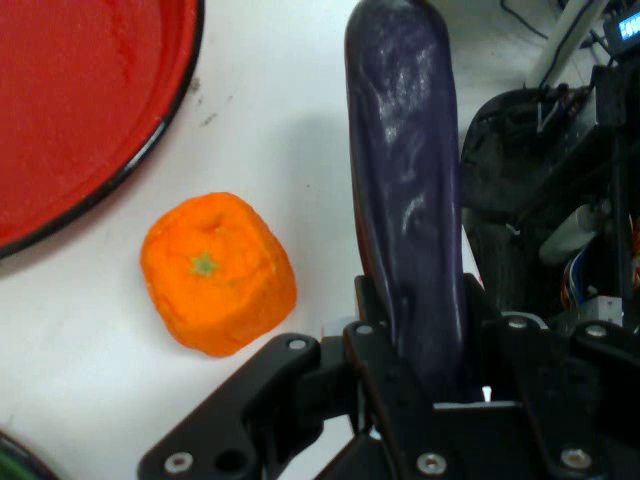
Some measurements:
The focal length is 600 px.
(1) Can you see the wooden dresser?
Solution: no
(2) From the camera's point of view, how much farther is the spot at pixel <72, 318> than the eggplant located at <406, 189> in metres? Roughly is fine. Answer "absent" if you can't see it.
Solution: 0.10 m farther.
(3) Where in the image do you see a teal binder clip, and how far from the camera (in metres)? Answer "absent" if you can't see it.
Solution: absent
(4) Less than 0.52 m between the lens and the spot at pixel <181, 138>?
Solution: yes
